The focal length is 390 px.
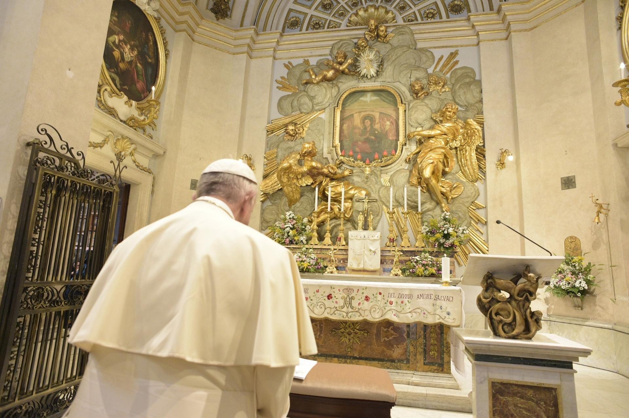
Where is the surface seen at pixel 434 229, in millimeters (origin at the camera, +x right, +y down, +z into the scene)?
(2328, 399, 7523)

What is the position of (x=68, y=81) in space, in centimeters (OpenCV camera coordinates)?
(-253, -132, 400)

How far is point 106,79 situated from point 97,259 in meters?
4.08

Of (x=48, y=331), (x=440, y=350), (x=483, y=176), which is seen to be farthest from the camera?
(x=483, y=176)

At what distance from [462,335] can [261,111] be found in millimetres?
7583

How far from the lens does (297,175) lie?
341 inches

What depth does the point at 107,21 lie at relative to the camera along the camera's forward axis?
4559 millimetres

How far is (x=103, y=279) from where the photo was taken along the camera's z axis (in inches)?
58.4

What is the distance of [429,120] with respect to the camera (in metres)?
8.77

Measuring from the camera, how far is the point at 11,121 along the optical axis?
11.4 ft

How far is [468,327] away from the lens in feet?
25.1

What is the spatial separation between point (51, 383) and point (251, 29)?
8700 mm

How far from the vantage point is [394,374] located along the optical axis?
15.0 feet

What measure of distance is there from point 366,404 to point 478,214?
6314mm

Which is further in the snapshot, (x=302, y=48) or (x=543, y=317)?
(x=302, y=48)

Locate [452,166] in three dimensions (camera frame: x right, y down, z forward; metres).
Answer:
(2.95, -0.90, 8.29)

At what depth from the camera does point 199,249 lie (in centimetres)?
135

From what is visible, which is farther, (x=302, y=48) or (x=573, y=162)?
(x=302, y=48)

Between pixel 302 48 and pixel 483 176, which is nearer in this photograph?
pixel 483 176

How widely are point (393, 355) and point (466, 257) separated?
3.85 metres

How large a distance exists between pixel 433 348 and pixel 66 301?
3.92m

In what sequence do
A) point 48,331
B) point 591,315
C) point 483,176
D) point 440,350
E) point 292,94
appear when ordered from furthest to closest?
point 292,94
point 483,176
point 591,315
point 440,350
point 48,331

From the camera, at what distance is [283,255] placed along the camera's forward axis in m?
1.49
